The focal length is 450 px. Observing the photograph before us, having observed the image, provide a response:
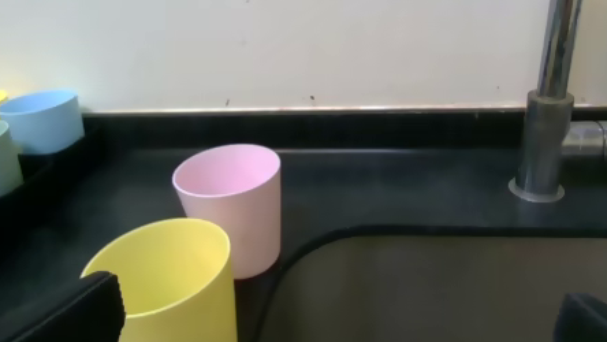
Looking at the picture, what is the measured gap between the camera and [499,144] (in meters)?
0.465

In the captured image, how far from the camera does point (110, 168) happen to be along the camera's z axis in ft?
1.708

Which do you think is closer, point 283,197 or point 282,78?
point 283,197

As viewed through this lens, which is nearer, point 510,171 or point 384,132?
point 510,171

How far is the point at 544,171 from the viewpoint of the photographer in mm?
371

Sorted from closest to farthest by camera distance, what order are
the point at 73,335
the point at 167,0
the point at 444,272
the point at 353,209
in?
the point at 73,335 < the point at 444,272 < the point at 353,209 < the point at 167,0

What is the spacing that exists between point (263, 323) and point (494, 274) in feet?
0.561

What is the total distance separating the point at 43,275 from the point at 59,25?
292 mm

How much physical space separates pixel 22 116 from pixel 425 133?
413 mm

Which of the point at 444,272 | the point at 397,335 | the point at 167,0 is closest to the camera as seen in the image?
the point at 397,335

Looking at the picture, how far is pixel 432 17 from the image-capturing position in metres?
0.441

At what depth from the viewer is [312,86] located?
500 mm

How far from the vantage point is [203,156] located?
13.96 inches

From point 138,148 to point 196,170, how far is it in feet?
0.757

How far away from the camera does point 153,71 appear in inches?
20.66

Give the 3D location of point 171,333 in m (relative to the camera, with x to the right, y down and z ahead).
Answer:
(-0.063, 0.078, 0.225)

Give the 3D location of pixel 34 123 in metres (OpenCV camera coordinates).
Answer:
(-0.271, -0.048, 0.471)

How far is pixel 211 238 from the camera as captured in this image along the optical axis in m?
0.270

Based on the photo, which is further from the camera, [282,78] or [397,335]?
[282,78]

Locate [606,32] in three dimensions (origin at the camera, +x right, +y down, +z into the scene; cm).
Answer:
(30.5, -14.0, 42.0)

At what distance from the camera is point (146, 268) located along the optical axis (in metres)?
0.277

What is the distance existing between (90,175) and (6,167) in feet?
0.299

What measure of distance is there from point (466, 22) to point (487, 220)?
206 millimetres
